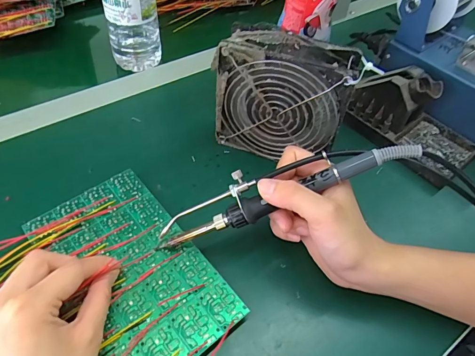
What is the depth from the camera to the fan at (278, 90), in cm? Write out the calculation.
Edge pixels: (211, 65), (363, 65)
Physical size parallel to the image plane ≈ 14.8 cm
Apparent size = 363 − 211 = 152 px
Focal length ≈ 360 px
Distance = focal length × physical size / apparent size = 360 × 14.8 / 152 = 35.1 cm
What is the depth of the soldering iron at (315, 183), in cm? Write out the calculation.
Edge pixels: (157, 248), (421, 147)
Physical size parallel to the image plane ≈ 21.5 cm
Apparent size = √((421 − 157)² + (248 − 147)²) = 283 px
Distance = focal length × physical size / apparent size = 360 × 21.5 / 283 = 27.3 cm
